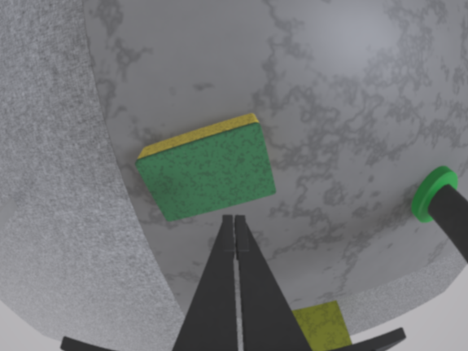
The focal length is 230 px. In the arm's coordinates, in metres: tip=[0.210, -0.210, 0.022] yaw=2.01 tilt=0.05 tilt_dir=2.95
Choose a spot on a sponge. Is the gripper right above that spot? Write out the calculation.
Sponge: at (207, 168)
Spot straight below the gripper: (227, 170)
Gap right in the image ≈ -0.015 m
Gap up in the image ≈ 0.001 m
Image right, in the arm's axes = (cos(yaw), sin(yaw)) = (cos(2.01), sin(2.01)) = (-0.425, 0.905)
Image up, in the arm's axes = (-sin(yaw), cos(yaw)) = (-0.905, -0.425)
Move = gap right × image right + gap up × image up = -0.015 × (-0.425, 0.905) + 0.001 × (-0.905, -0.425) = (0.005, -0.014) m
New position = tip + move = (0.210, -0.210) + (0.005, -0.014) = (0.215, -0.224) m
Distance to move = √(0.005² + (-0.014)²) = 0.015 m
Lined up (within 0.02 m)? 0.015 < 0.02, so yes
